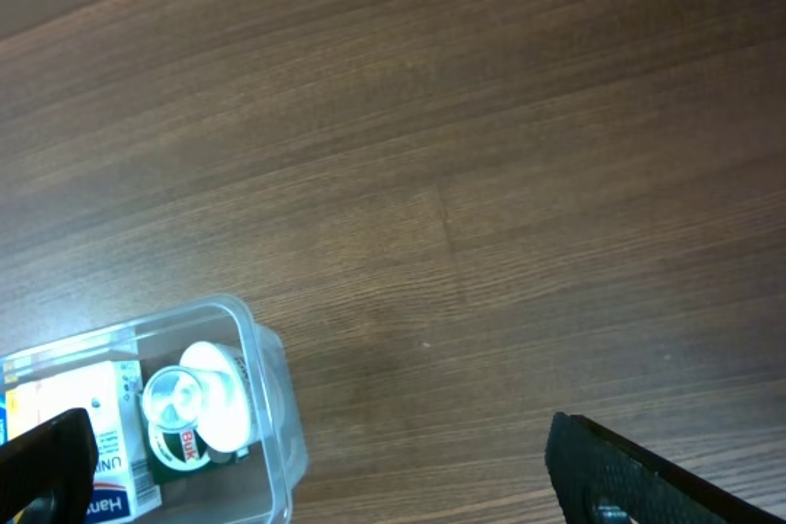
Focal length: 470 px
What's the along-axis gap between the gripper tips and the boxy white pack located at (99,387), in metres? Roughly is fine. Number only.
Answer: 0.18
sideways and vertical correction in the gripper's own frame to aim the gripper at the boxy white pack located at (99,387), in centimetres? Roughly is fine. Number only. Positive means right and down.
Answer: -16, 14
